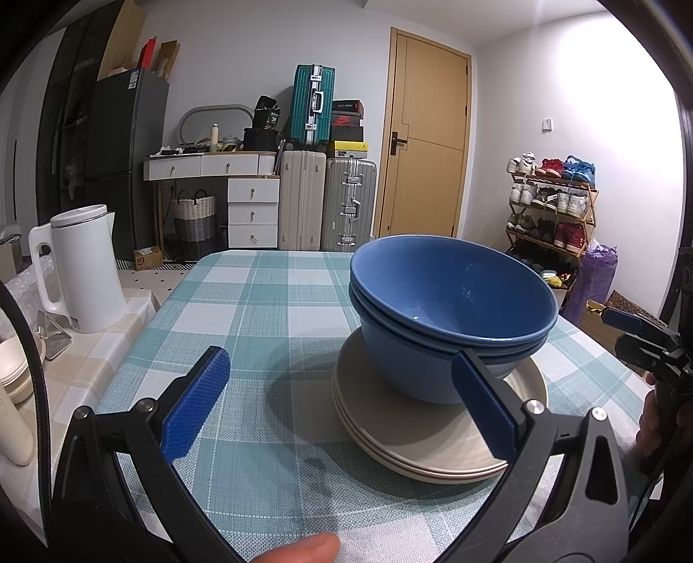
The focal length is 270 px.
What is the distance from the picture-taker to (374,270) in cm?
24.7

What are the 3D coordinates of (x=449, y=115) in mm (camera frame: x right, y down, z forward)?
(1259, -1754, 2456)

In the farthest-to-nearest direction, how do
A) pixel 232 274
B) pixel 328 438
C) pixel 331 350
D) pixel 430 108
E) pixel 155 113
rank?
pixel 430 108, pixel 155 113, pixel 232 274, pixel 331 350, pixel 328 438

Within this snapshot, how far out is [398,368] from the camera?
0.569ft

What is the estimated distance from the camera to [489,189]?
2.559m

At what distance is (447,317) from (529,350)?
5.00 inches

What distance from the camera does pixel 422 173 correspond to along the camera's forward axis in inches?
105.48

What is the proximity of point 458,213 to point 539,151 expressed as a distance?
1.317 meters

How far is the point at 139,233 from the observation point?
1.778 metres

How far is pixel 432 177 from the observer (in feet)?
8.898

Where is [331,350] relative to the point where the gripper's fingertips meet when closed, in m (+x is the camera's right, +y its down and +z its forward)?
(-0.010, 0.072, 0.209)

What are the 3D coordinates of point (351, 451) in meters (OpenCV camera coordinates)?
(0.010, 0.161, 0.195)

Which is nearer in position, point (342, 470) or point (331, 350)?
point (342, 470)

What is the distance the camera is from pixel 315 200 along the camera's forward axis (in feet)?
6.666

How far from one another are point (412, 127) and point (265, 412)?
291.1 cm

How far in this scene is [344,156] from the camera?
207.0 cm

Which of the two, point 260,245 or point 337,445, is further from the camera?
point 260,245

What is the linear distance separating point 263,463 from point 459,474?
155mm

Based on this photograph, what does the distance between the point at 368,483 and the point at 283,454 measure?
0.076 meters

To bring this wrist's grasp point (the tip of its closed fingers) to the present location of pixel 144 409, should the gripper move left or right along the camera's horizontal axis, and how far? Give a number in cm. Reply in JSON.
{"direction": "left", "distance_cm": 6.0}

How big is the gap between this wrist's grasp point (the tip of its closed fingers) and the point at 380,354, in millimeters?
68

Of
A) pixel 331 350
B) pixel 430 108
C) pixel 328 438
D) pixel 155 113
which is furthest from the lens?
pixel 430 108

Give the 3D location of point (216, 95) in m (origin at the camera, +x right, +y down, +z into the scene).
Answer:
(-1.216, -1.725, 2.001)

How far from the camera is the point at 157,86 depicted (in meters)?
1.596

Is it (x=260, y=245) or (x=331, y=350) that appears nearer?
(x=331, y=350)

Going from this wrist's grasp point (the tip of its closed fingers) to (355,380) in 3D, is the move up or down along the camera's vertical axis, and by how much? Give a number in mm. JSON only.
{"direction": "down", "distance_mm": 67}

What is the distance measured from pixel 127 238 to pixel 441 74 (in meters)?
3.668
